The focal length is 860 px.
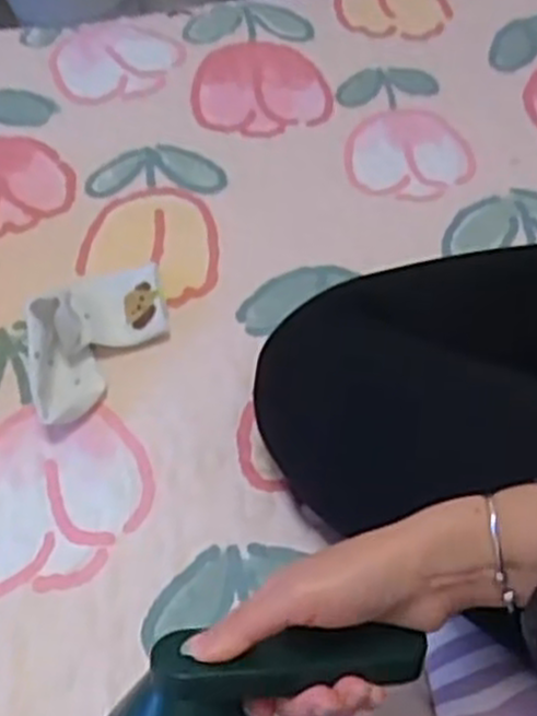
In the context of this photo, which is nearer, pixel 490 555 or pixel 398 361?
pixel 490 555

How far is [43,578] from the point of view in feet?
1.960

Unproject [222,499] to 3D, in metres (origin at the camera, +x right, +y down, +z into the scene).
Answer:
(-0.031, 0.097, 0.614)

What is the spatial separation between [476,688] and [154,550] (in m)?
0.226

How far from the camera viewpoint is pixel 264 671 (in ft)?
1.354

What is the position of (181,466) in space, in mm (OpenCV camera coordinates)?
(-62, 76, 633)

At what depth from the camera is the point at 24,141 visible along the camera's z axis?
0.842m

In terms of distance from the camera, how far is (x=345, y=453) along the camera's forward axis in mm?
543

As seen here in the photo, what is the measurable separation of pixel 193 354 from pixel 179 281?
0.238 ft

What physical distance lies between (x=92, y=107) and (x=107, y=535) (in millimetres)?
460

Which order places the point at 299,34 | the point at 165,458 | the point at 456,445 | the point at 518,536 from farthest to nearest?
the point at 299,34 → the point at 165,458 → the point at 456,445 → the point at 518,536

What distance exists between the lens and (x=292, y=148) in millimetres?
802

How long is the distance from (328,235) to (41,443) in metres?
0.294

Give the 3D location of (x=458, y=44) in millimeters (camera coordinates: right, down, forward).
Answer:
(205, -339, 889)

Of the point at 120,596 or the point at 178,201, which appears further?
the point at 178,201

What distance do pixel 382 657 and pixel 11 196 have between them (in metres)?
0.566

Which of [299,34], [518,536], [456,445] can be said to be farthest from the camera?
[299,34]

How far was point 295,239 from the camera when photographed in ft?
2.437

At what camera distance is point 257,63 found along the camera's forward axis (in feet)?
2.927

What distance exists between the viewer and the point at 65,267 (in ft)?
2.488

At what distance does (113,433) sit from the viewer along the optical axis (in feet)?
2.132

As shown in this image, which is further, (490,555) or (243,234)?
(243,234)

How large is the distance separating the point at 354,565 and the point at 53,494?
29.0 centimetres
